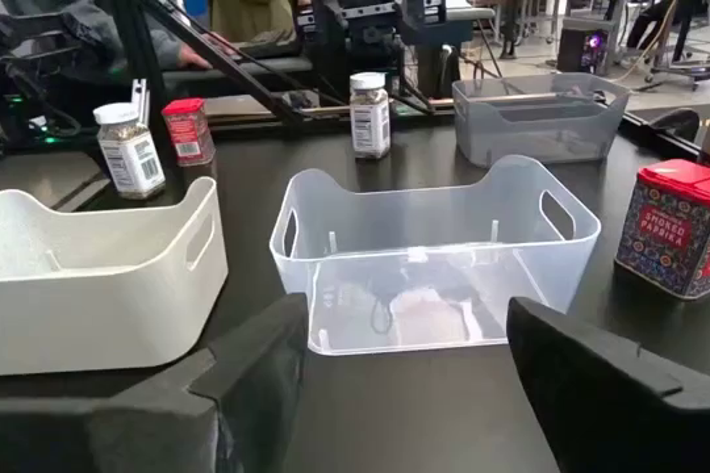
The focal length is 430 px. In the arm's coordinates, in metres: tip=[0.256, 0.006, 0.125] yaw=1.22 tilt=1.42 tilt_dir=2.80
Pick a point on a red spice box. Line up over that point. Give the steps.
Red spice box: pixel (694, 202)
Going straight down, the gripper lands: below the picture
Gap right in the picture ≈ 0.203 m
Gap up in the picture ≈ 0.170 m
Picture right, in the arm's axes = (cos(yaw), sin(yaw)) = (cos(1.22), sin(1.22)) = (0.344, 0.939)
Picture up, in the arm's axes = (-sin(yaw), cos(yaw)) = (-0.939, 0.344)
Move = gap right · picture right + gap up · picture up = 0.203 · (0.344, 0.939) + 0.170 · (-0.939, 0.344) = (-0.090, 0.249) m
New position = tip + move = (0.256, 0.006) + (-0.090, 0.249) = (0.166, 0.255) m
Length of the move = √((-0.090)² + 0.249²) = 0.265 m
Lined up before the move (within 0.02 m)? 0.265 ≥ 0.02, so no
